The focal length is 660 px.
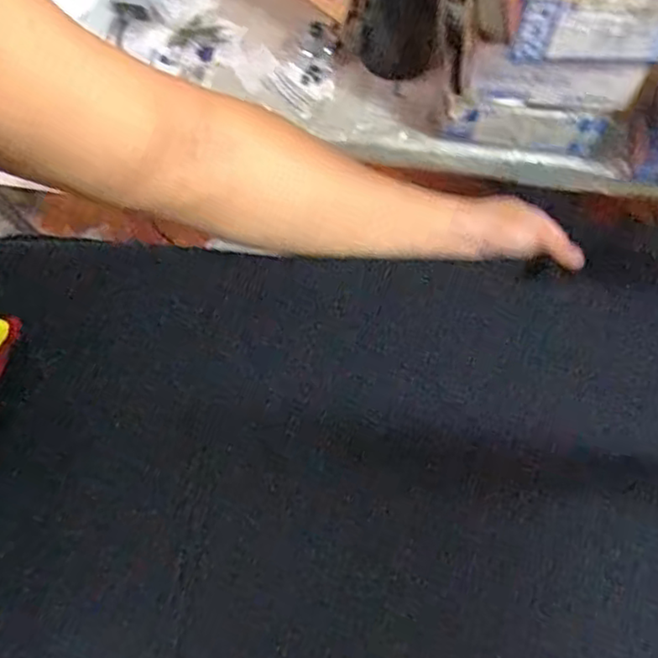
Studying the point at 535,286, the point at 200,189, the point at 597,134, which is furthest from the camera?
the point at 597,134

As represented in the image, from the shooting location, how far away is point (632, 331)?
0.470 metres

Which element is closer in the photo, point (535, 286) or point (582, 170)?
point (535, 286)

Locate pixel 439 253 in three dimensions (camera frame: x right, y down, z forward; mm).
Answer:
(88, -61, 520)

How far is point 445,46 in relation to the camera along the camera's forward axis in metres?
0.679

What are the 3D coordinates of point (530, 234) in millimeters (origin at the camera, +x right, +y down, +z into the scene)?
(166, -78, 531)

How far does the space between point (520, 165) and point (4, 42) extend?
53.6 centimetres

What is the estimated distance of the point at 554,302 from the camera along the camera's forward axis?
49.1 cm

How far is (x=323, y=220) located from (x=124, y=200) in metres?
0.146

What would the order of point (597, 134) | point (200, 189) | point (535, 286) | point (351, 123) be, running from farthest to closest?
point (351, 123), point (597, 134), point (535, 286), point (200, 189)

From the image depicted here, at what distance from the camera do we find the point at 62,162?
343mm

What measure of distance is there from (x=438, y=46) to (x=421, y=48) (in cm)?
2.4

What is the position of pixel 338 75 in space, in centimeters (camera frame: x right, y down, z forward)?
(1.2, -28.9, 72.4)

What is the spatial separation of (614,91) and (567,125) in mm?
54

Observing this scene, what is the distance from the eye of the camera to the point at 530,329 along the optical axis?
493 mm

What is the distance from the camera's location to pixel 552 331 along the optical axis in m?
0.488

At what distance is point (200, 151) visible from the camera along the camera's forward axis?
16.12 inches

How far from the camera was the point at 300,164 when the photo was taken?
458mm

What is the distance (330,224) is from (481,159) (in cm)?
28.0

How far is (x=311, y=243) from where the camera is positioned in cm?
48.6

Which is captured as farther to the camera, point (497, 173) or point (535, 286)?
point (497, 173)

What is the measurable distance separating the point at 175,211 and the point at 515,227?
270 mm

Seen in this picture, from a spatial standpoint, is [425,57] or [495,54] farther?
[425,57]
